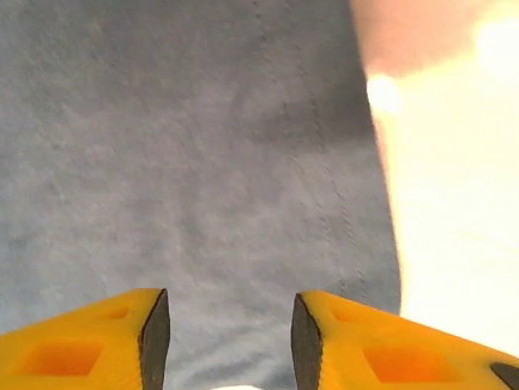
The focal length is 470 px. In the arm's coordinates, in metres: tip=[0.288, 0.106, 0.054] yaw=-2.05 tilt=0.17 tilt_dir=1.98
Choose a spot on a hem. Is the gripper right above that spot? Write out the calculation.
Hem: pixel (333, 192)
Where the gripper would land: (247, 182)
Error right in the picture ≈ 0.023 m
Error up in the picture ≈ -0.001 m
Picture right, in the arm's axes = (cos(yaw), sin(yaw)) = (cos(-2.05), sin(-2.05)) = (-0.461, -0.887)
Picture up, in the arm's axes = (-sin(yaw), cos(yaw)) = (0.887, -0.461)
Move = error right × picture right + error up × picture up = 0.023 × (-0.461, -0.887) + (-0.001) × (0.887, -0.461) = (-0.011, -0.020) m
Goal = tip + move = (0.288, 0.106) + (-0.011, -0.020) = (0.277, 0.086) m
Length of the move = √((-0.011)² + (-0.020)²) = 0.023 m
Lined up (within 0.02 m)? 0.023 ≥ 0.02, so no
